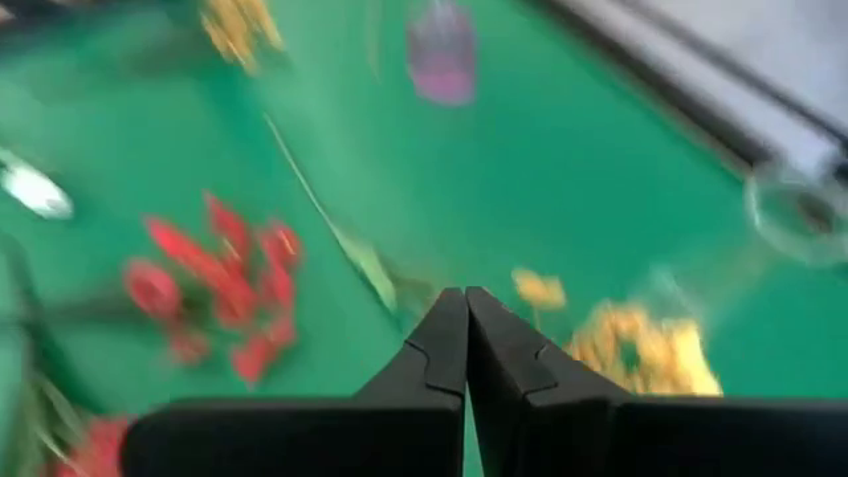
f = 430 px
Q: To have my jaws aim straight at the yellow-orange spray, which way in my camera view: up or down?
A: It's down.
Q: Looking at the image, is the yellow-orange spray situated on the gripper's left or right?
A: Right, as far as I can tell.
Q: From this vantage point, how far off is the yellow-orange spray? Measure in millimetres.
A: It's 293 mm away.
